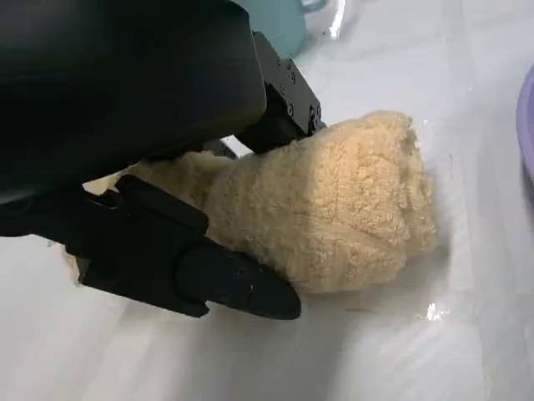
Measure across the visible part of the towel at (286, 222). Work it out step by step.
True size: about 5.1 cm
Edge pixels: (271, 151), (301, 290)
Apparent size = sqrt((301 - 271)^2 + (290 - 151)^2) = 142 px
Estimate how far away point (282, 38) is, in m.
0.259
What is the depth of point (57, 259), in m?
0.254
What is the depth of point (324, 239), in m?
0.108
